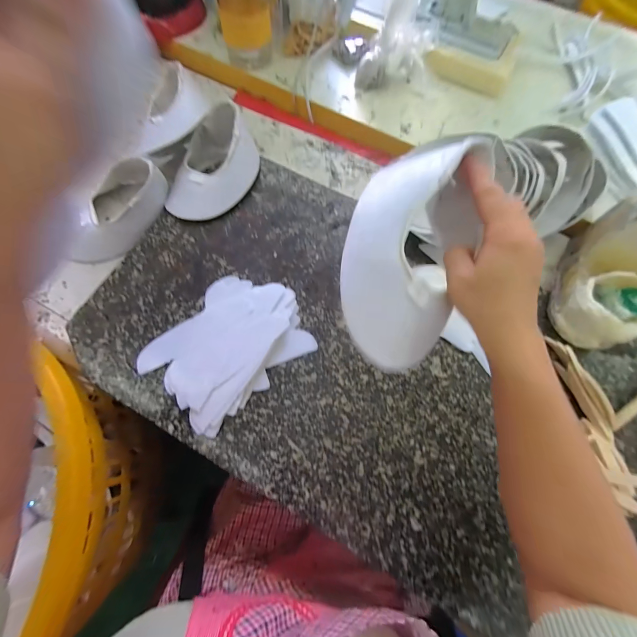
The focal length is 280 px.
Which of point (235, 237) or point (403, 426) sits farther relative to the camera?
point (235, 237)

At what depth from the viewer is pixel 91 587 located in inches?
12.56

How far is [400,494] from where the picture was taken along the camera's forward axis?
0.30 metres

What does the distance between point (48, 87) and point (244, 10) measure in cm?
50.7

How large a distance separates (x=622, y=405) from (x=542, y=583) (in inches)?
9.60

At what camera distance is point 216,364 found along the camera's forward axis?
322 mm

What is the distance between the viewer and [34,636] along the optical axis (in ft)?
0.73

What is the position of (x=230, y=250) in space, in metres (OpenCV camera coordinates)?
(-0.119, -0.093, 0.384)

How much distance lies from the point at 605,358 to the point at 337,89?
57.6cm

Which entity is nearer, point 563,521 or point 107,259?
point 563,521

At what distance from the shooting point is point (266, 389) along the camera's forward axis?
1.067ft

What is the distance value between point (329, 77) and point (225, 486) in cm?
71.2

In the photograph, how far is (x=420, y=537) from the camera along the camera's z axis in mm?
287

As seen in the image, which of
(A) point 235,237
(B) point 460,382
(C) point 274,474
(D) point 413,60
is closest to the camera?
(C) point 274,474

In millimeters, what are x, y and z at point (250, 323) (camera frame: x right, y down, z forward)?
(-80, 6, 334)

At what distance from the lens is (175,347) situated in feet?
1.11

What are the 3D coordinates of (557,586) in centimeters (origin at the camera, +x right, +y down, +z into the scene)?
(17.3, 19.4, 20.4)

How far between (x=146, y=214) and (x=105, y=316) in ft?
0.49

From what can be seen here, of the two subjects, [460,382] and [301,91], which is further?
[301,91]

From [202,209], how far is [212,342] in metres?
0.19

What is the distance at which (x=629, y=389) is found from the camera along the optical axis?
337 mm

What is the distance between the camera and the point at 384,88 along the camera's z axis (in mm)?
492

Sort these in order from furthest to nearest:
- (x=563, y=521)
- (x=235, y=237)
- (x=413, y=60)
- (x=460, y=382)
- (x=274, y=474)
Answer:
1. (x=413, y=60)
2. (x=235, y=237)
3. (x=460, y=382)
4. (x=274, y=474)
5. (x=563, y=521)
